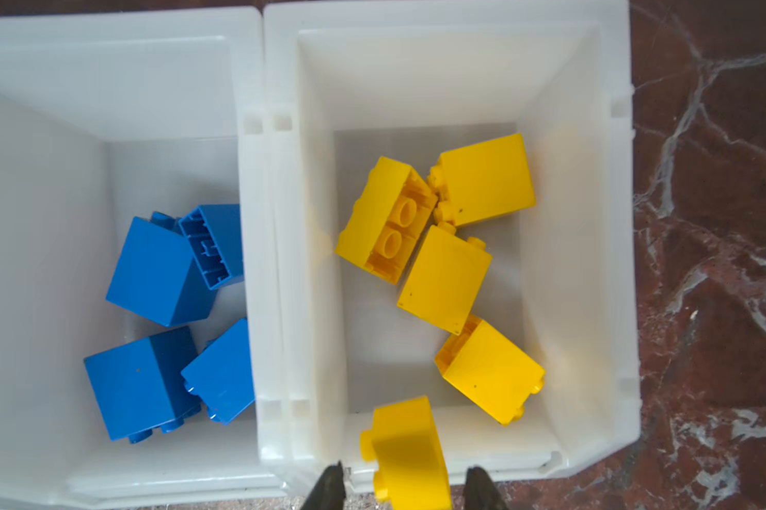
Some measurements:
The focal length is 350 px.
Operator: Straight-line from the fingertips, is the marble further than 20 inches away?
A. No
B. Yes
Robot: A.
Operator: Which way must the marble move to reach the small yellow plastic brick seen at (490, 369), left or right?
A. left
B. right
Robot: A.
Operator: Is it more than 10 inches in a straight line from the gripper's fingertips to the blue lego seen at (145, 400)?
A. Yes
B. No
Robot: B.
Operator: When the small yellow plastic brick seen at (490, 369) is moved to the marble, is the motion up or down in the image?
A. down
B. up
Robot: A.
